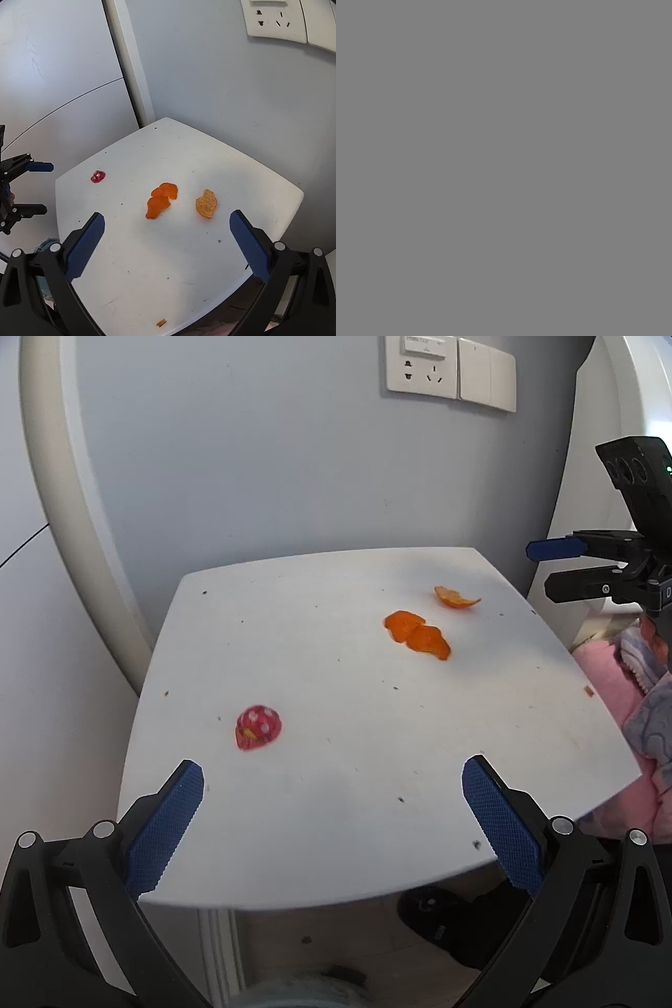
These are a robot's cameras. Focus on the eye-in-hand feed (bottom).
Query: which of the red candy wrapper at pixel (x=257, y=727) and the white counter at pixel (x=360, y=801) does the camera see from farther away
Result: the red candy wrapper
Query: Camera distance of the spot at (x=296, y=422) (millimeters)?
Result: about 252 mm
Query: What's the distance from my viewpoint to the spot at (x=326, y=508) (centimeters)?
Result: about 33.2 cm
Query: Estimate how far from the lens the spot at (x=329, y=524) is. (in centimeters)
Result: about 34.8 cm
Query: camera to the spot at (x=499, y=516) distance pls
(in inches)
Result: about 14.2 in
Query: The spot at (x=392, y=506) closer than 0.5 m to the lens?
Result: yes
